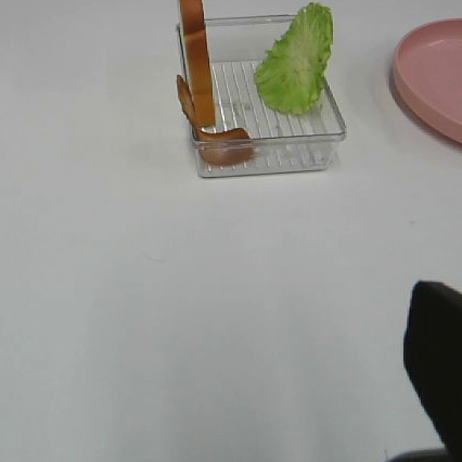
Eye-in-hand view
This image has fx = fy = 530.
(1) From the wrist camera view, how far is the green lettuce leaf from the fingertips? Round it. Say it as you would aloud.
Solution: forty-five centimetres
